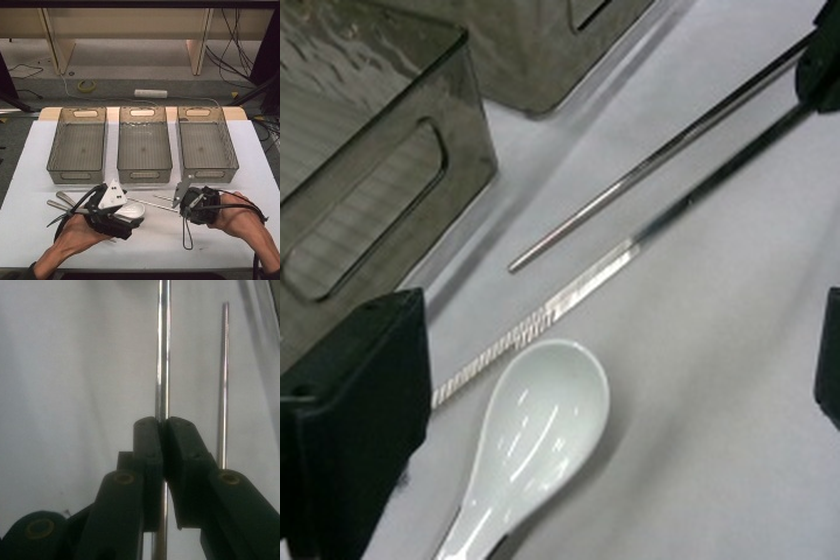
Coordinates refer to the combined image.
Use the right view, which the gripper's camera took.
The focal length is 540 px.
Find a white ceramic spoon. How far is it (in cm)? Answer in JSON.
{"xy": [536, 435], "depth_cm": 19.9}
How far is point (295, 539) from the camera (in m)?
0.07
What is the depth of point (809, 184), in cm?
25.7
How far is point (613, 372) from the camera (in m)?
0.21
